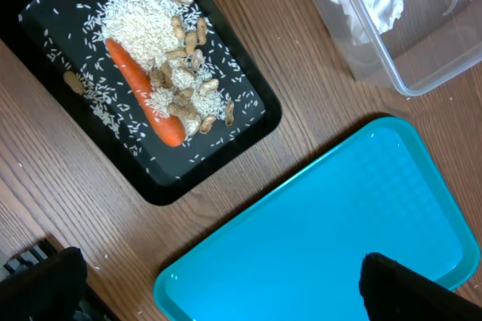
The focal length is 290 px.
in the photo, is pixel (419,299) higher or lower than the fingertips Lower.
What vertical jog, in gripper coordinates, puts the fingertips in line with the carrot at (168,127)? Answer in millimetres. 37 mm down.
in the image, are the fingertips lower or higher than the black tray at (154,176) Lower.
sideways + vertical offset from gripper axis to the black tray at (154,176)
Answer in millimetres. 87 mm to the left, 106 mm down.
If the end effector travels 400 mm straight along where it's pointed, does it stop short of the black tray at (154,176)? No.
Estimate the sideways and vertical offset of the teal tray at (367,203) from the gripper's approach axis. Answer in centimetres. 19.8 cm to the right, 15.6 cm down.
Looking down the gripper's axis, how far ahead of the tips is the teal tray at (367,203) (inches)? 10.3 in.
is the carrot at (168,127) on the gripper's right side No.
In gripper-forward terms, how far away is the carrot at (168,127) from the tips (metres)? 0.236 m.
